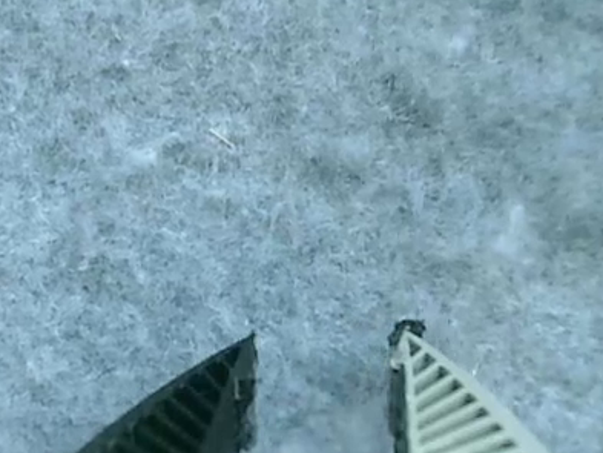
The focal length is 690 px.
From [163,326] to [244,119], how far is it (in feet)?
0.145

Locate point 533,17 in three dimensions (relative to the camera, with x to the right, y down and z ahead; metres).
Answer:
(0.044, -0.040, 0.136)

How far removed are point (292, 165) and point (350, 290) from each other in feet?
0.089

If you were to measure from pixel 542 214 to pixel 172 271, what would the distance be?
7.2cm

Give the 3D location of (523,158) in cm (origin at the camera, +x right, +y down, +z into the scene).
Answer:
(4.2, -1.3, 13.4)

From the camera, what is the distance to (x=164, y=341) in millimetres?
135

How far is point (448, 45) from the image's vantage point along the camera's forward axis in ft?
0.450

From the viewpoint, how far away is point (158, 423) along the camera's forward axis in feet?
0.343

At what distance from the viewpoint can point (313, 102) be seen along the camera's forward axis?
13.8 cm

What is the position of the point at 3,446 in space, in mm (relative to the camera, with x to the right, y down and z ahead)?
(-60, 44, 135)

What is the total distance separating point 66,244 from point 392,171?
0.218ft

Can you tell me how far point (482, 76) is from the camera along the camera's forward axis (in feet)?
0.446

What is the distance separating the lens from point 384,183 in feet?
0.443

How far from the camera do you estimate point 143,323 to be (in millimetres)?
136

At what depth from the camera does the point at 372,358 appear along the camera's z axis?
5.19 inches

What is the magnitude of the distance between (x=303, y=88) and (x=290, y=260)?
34 millimetres

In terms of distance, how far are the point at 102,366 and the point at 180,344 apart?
0.054 feet

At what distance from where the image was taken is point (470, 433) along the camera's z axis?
0.091 meters
